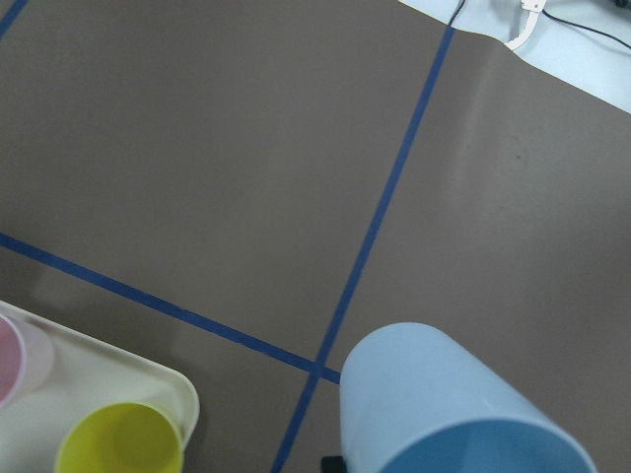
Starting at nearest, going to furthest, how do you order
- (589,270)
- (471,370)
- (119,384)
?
1. (471,370)
2. (119,384)
3. (589,270)

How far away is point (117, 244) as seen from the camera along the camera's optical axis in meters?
0.403

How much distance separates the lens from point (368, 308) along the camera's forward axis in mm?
430

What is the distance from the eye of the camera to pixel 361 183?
456mm

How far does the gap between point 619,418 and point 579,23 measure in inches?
22.05

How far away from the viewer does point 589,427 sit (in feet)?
1.453

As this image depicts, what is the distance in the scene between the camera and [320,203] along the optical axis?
44.4 cm

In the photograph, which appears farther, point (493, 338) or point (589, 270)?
point (589, 270)

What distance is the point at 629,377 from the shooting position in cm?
46.2

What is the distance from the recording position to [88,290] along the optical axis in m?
0.391

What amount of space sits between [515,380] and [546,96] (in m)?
0.315

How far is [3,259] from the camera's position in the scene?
15.13 inches

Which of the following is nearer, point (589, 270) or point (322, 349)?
point (322, 349)

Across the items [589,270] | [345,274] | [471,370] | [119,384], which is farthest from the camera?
[589,270]

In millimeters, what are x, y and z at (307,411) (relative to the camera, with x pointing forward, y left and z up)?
(401, 8, -151)

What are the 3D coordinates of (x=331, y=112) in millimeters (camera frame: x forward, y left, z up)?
(466, -16, 129)

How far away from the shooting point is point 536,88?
516 mm

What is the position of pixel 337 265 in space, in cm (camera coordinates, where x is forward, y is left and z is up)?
(43.4, -2.1, -2.5)

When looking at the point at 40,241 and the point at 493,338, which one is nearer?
the point at 40,241

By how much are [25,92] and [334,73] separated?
0.965ft

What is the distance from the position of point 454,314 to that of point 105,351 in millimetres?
315

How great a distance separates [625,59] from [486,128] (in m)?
0.370

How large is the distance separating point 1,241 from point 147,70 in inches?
7.99
